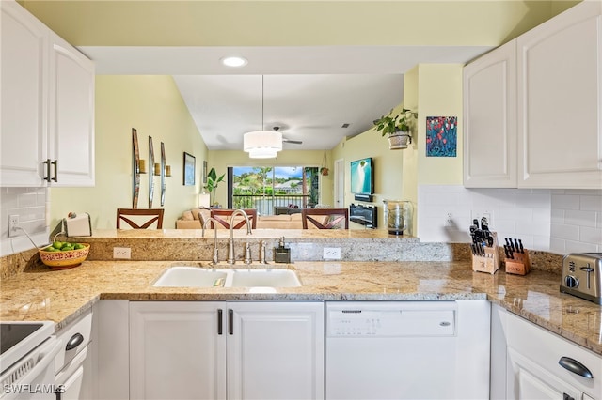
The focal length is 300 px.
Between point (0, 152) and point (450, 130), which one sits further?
point (450, 130)

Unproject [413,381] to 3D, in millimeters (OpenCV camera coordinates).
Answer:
(507, 821, 1372)

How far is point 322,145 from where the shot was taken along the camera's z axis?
8797mm

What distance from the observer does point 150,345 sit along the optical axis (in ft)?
4.47

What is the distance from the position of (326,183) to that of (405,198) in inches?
288

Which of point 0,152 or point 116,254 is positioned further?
point 116,254

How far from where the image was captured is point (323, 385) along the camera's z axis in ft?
4.48

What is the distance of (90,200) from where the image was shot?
8.91 ft

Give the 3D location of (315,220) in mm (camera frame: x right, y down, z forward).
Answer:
(141, 196, 2943)

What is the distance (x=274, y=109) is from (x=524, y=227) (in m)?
5.08

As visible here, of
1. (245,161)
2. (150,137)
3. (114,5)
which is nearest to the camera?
(114,5)

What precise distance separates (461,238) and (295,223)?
2559 mm

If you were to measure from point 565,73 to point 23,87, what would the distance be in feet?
7.67

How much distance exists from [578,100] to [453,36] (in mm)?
751

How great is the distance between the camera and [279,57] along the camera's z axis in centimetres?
190

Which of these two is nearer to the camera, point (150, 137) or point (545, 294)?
point (545, 294)

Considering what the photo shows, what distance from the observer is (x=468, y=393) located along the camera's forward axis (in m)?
1.38

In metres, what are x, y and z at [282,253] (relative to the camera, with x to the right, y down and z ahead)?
(-0.11, 0.34, 1.89)

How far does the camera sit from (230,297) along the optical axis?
4.44 ft

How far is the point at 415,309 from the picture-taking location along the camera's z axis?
4.49 feet

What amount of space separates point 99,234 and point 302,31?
6.13ft

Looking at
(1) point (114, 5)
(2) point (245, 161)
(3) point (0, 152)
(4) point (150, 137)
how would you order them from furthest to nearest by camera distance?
(2) point (245, 161) → (4) point (150, 137) → (1) point (114, 5) → (3) point (0, 152)

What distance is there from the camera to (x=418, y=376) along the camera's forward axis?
1.37 meters
